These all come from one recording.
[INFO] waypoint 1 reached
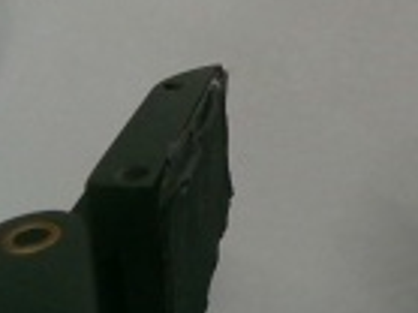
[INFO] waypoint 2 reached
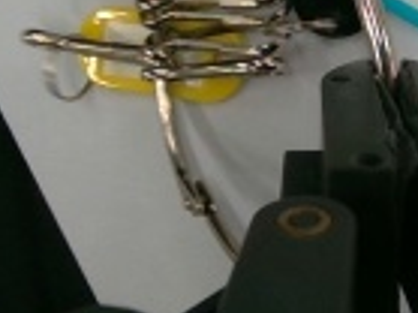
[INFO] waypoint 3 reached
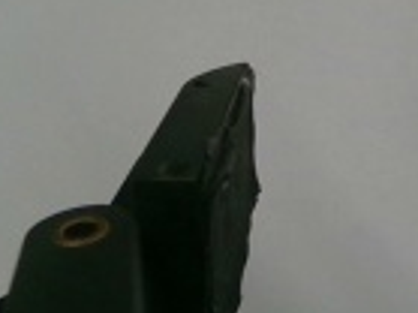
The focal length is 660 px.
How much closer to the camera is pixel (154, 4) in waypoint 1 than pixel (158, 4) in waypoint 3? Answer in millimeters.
126
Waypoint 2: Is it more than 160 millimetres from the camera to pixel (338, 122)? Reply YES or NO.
NO
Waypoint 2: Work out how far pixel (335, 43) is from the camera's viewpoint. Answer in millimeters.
155
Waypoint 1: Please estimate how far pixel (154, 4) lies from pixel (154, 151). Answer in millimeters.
103
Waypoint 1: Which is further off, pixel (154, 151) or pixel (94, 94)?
pixel (94, 94)
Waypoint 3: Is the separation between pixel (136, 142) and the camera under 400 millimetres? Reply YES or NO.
YES
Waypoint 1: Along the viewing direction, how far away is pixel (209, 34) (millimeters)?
165
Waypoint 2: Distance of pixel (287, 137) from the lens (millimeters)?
165
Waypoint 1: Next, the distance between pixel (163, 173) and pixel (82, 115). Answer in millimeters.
90
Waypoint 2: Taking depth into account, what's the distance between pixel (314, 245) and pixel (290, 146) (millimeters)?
97
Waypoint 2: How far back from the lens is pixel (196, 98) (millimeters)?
170
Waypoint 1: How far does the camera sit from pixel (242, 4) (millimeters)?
167
